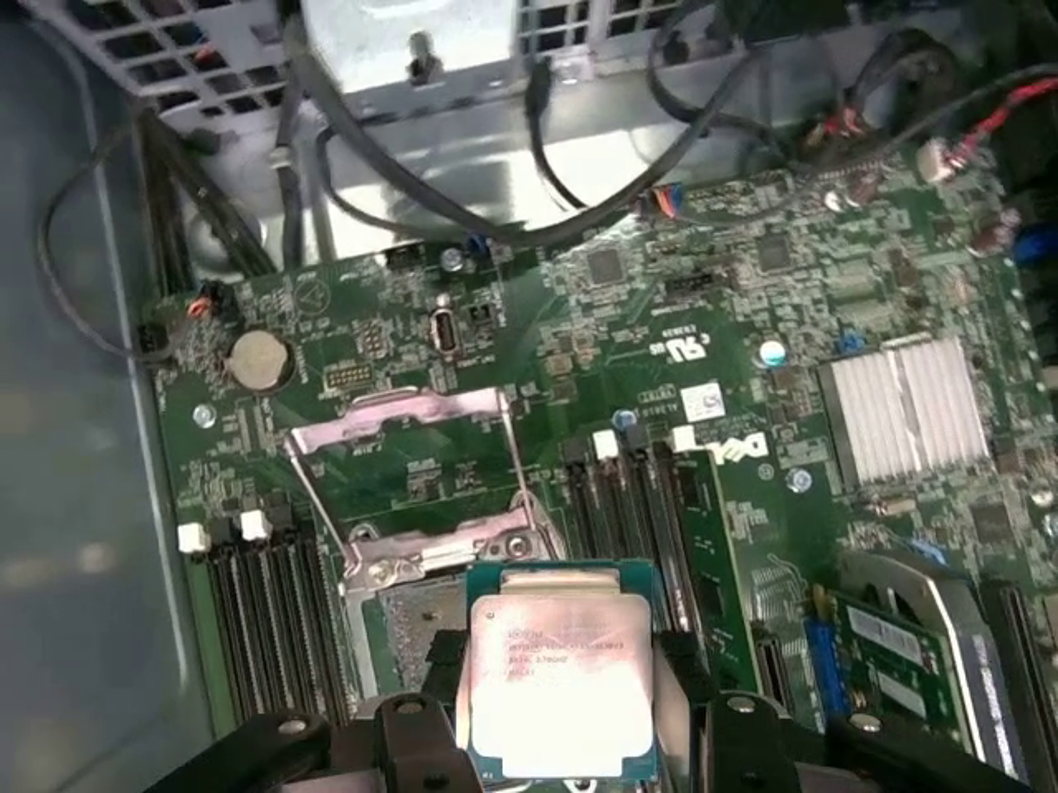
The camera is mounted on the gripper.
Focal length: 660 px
The depth of the finned heatsink located at (901, 405) is 21.2 cm.
The width of the finned heatsink located at (901, 405) is 4.6 cm.
